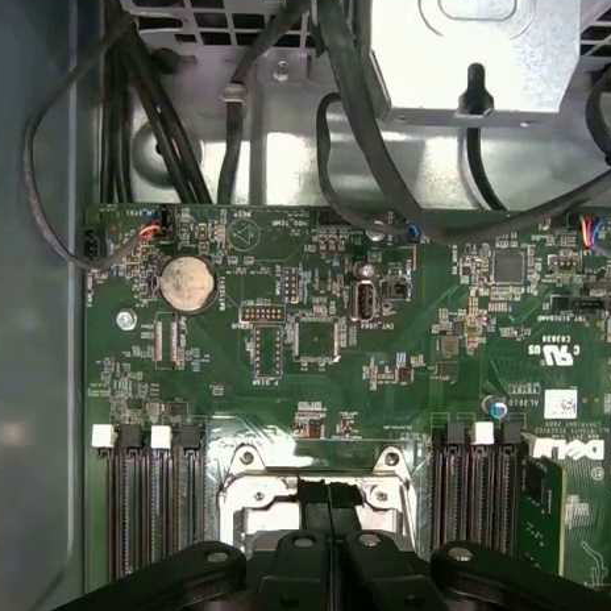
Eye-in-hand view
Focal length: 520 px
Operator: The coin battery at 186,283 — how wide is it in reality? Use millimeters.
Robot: About 23 mm across.
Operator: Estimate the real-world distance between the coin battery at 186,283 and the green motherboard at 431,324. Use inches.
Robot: About 3.7 in.
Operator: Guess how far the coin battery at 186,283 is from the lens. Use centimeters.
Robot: Depth: 19.4 cm.
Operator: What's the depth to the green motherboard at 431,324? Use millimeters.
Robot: Its depth is about 203 mm.
